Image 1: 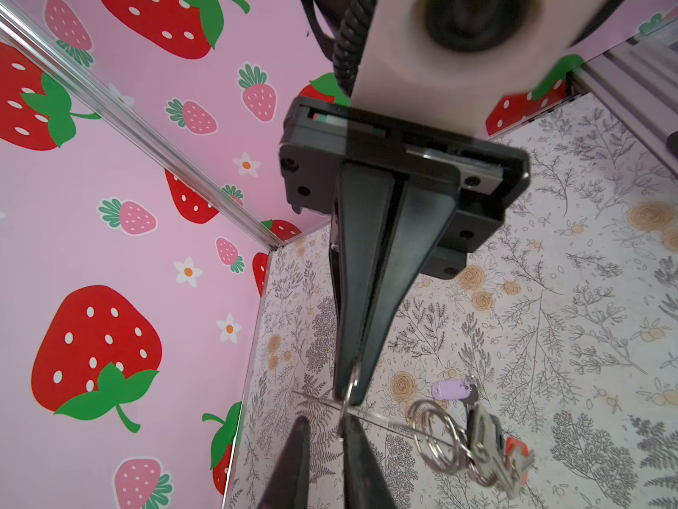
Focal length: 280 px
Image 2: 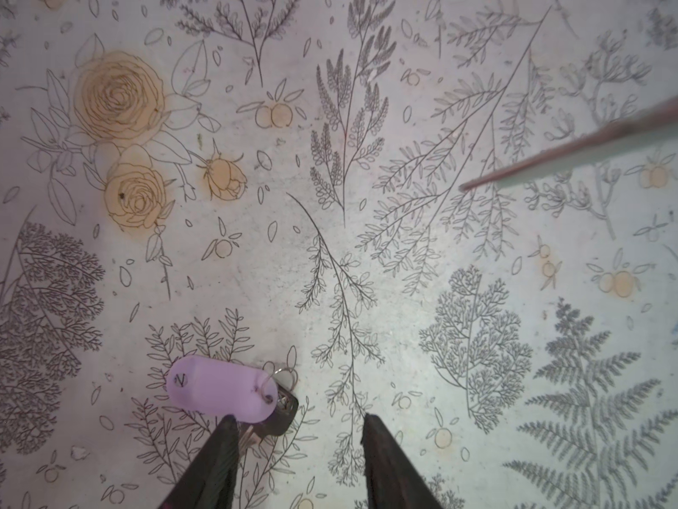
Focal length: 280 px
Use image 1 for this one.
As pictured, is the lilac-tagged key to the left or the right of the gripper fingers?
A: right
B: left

A

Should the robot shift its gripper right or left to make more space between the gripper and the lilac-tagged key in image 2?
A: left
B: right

B

